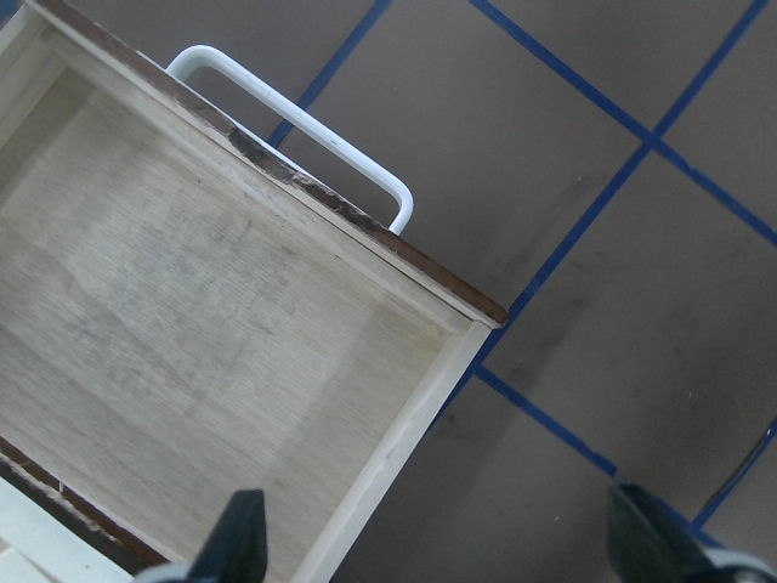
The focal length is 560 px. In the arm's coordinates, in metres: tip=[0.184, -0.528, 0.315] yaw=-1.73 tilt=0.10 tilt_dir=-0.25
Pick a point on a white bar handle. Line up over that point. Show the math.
White bar handle: at (200, 55)
Spot straight below the gripper: (410, 384)
Gap right in the picture: about -0.117 m
Gap up in the picture: about 0.198 m
Picture right, in the arm's axes = (cos(yaw), sin(yaw)) = (cos(-1.73), sin(-1.73)) = (-0.159, -0.987)
Picture up, in the arm's axes = (-sin(yaw), cos(yaw)) = (0.987, -0.159)
Move = gap right * picture right + gap up * picture up = -0.117 * (-0.159, -0.987) + 0.198 * (0.987, -0.159) = (0.214, 0.084) m
New position = tip + move = (0.184, -0.528) + (0.214, 0.084) = (0.398, -0.444) m
Length of the move = sqrt(0.214^2 + 0.084^2) = 0.230 m
Lined up before moving (within 0.02 m)? 0.230 >= 0.02, so no
